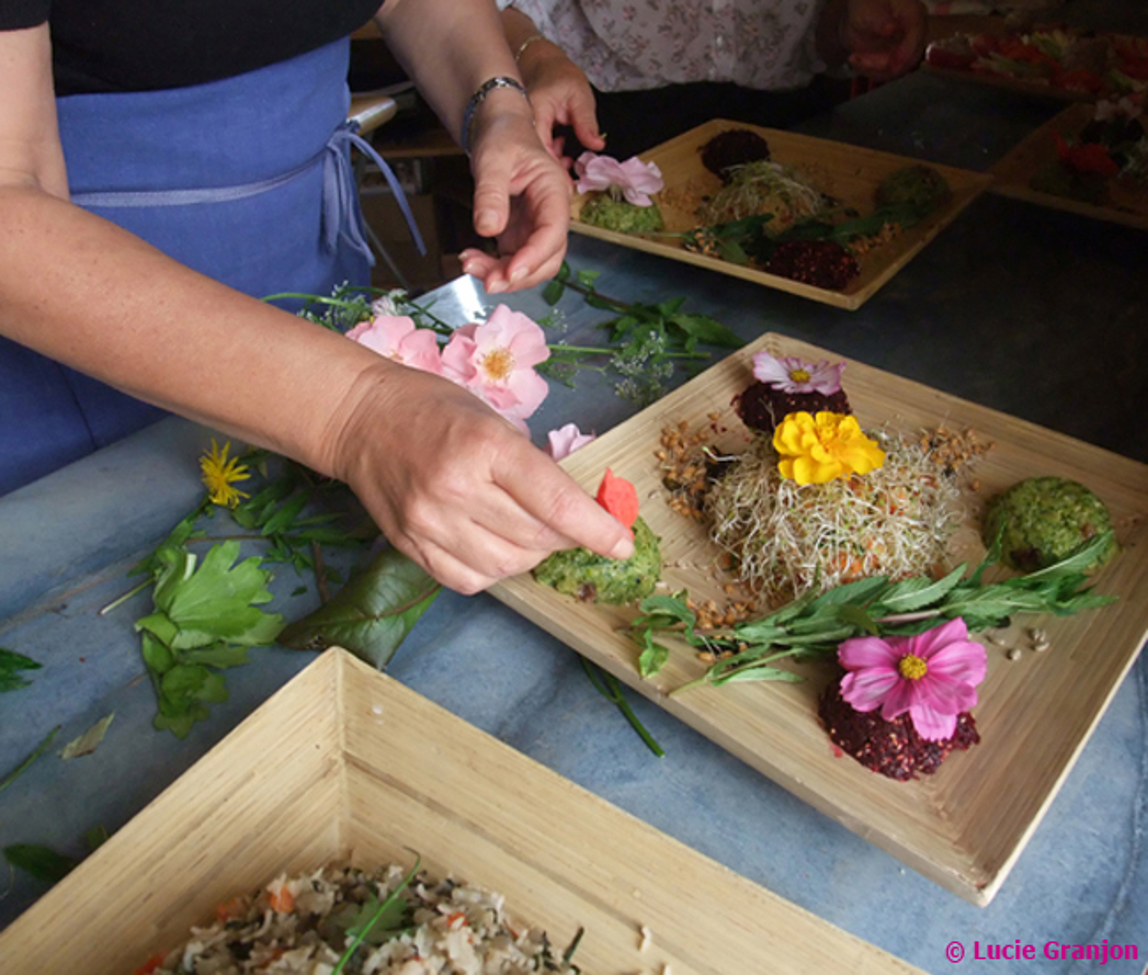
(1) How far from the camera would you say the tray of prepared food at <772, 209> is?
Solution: I'd say 92 cm.
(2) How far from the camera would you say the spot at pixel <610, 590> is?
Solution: I'd say 60 cm.
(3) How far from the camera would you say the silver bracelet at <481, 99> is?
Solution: I'd say 76 cm.
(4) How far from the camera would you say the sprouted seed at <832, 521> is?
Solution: I'd say 63 cm.
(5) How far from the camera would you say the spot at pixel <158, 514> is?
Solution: I'd say 67 cm.
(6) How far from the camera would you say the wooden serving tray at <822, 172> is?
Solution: I'd say 99 cm.
